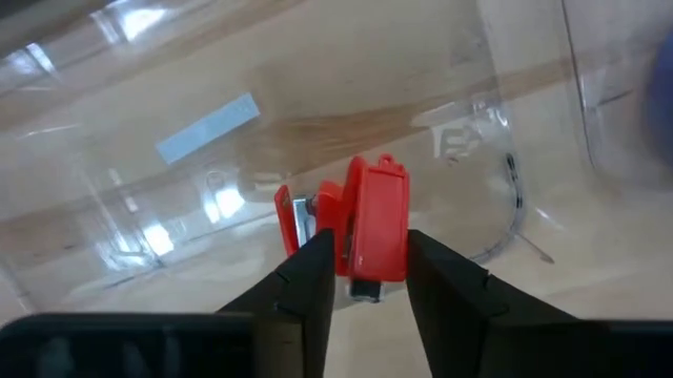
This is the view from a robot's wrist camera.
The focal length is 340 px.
What distance separates the red stapler remover at (x=363, y=225) from the camera? -> approx. 98 millimeters
From this vantage point, how far off is the surface at (x=175, y=288)? -> approx. 157 millimeters
What's the distance to the surface at (x=237, y=210) from the camera position? -> approx. 145 millimeters
How far is the surface at (x=625, y=268) from where the picture was taken? -> approx. 144 millimeters
Give the depth of the surface at (x=496, y=72) relative to the camera. -> approx. 125 millimeters
The surface at (x=482, y=141) is how far from the camera? -> approx. 132 millimeters
How far does the camera sit from the surface at (x=602, y=82)? -> approx. 124 millimeters
